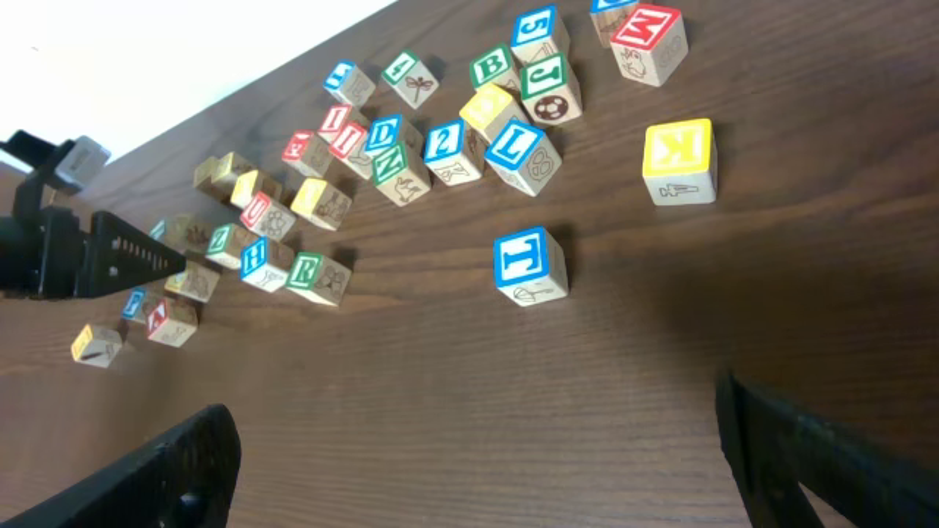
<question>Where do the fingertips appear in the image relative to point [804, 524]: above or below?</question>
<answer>Above</answer>
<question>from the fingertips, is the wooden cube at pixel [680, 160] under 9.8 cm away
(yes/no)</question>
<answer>No</answer>
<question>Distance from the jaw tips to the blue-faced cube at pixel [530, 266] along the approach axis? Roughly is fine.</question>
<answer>About 0.15 m</answer>
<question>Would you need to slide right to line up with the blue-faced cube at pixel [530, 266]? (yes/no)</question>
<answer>Yes</answer>
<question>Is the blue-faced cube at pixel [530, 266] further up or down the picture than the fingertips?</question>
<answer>Up</answer>
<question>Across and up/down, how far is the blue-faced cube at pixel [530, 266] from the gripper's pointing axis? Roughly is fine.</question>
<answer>Right: 0.03 m; down: 0.03 m</answer>
